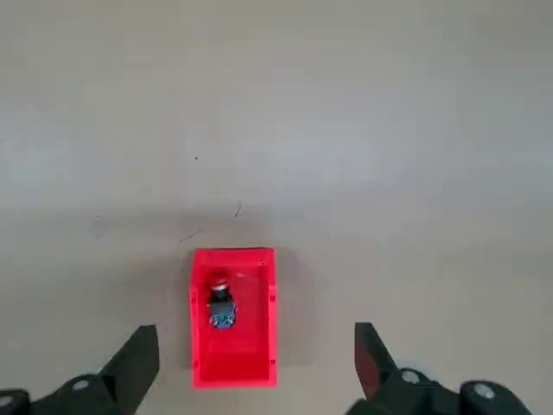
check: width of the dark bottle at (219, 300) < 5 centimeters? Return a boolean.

true

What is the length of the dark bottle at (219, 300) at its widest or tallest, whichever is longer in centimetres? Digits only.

7.4

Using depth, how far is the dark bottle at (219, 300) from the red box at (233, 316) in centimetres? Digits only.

3.3

